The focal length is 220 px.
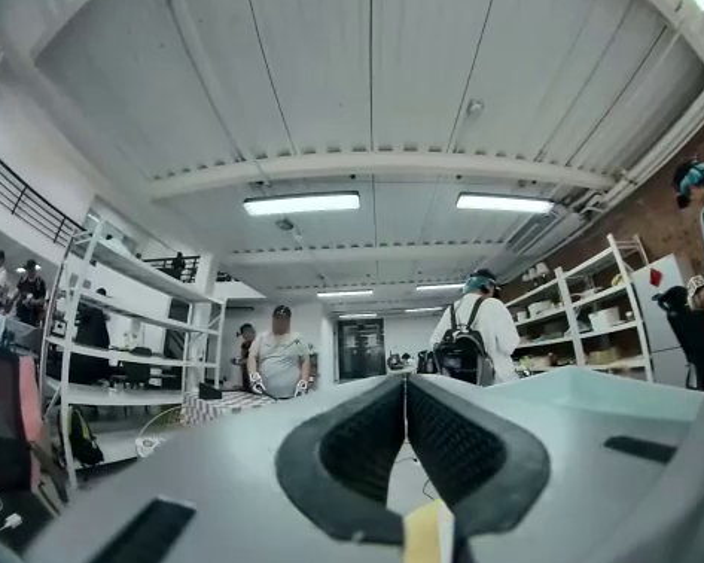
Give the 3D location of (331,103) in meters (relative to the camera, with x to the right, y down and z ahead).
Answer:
(-0.232, -1.412, 1.517)

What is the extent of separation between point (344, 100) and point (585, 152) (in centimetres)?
269.8

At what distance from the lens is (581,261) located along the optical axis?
7.756ft

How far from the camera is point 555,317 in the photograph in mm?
2883

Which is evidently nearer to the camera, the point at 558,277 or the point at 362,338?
the point at 558,277

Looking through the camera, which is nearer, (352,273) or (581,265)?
(581,265)

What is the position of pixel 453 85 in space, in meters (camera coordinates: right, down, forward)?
(0.703, -1.516, 1.232)

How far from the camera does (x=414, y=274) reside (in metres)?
5.073

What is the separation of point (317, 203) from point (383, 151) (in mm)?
827

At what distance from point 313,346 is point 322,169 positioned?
4730 millimetres

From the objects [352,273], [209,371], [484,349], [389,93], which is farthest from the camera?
[352,273]

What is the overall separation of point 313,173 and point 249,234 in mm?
1987

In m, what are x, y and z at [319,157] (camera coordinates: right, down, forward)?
(-0.353, -1.180, 2.000)

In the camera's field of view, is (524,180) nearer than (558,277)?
Yes

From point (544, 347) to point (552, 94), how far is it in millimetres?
4135

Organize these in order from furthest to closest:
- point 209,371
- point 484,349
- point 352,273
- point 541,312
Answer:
1. point 352,273
2. point 209,371
3. point 541,312
4. point 484,349

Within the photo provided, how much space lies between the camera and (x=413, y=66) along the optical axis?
1152mm

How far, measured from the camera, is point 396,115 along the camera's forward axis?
1572 millimetres

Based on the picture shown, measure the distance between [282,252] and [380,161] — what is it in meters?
2.694

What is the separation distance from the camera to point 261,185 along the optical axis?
8.057ft

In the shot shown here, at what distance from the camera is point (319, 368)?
5768mm

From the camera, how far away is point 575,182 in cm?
167.0

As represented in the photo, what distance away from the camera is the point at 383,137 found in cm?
181.0
